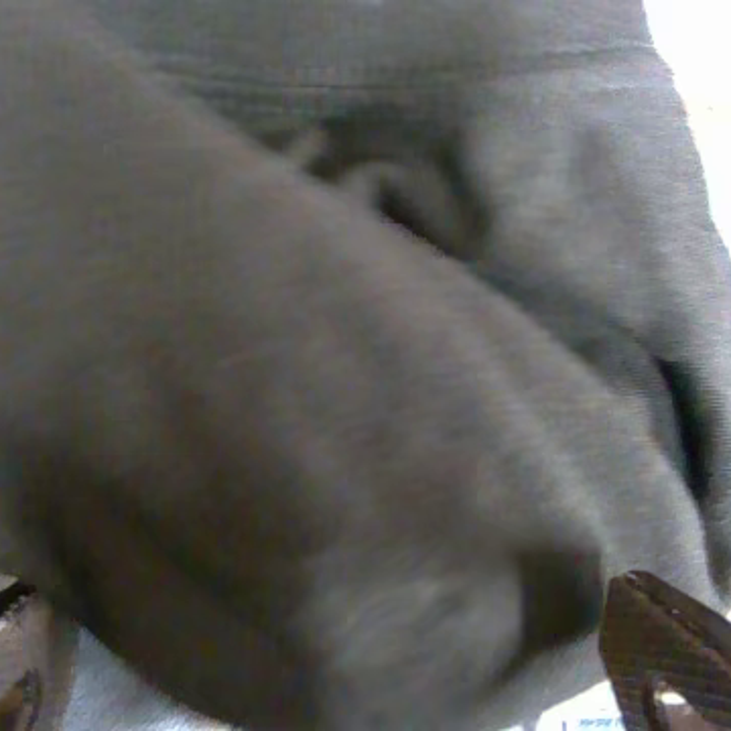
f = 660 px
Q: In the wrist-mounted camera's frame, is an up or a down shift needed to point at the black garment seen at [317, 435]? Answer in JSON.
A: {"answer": "up"}
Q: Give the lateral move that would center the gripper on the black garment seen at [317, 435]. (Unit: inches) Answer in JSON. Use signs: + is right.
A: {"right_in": -0.1}
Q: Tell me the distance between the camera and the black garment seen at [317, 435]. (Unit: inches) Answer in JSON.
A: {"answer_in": 3.5}
